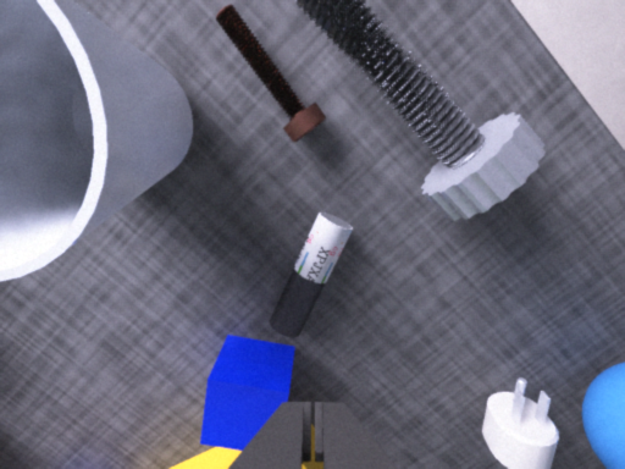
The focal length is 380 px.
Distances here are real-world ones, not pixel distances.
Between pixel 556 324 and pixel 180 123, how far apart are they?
0.22 metres

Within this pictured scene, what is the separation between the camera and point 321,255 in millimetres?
180

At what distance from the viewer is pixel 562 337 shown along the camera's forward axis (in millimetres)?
209

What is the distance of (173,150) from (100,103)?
69 mm

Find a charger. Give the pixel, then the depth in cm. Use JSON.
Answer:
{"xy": [518, 431], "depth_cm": 19.0}

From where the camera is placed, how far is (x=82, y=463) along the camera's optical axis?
0.25m

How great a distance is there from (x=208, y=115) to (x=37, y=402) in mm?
208

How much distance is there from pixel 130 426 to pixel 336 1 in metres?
0.26

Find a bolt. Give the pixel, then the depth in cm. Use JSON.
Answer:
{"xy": [436, 120], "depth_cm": 14.9}

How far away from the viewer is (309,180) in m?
0.19

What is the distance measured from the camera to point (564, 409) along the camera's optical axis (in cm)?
22.3

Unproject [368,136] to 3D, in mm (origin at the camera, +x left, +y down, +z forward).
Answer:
(-27, -48, 182)

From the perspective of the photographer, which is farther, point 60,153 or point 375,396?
point 375,396

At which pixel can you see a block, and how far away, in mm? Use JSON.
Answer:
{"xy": [244, 390], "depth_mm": 179}

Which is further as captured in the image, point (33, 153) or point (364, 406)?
point (364, 406)

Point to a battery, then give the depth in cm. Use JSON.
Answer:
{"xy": [310, 274], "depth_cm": 18.3}

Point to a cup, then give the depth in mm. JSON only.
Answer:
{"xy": [62, 131], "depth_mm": 174}

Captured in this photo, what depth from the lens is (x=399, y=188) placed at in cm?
18.9

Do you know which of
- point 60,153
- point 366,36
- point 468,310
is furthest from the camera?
point 468,310

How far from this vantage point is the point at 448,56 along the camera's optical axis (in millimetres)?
171

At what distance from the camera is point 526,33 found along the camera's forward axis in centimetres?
16.7

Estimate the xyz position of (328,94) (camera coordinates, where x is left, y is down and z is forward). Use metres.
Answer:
(-0.008, -0.066, 0.177)
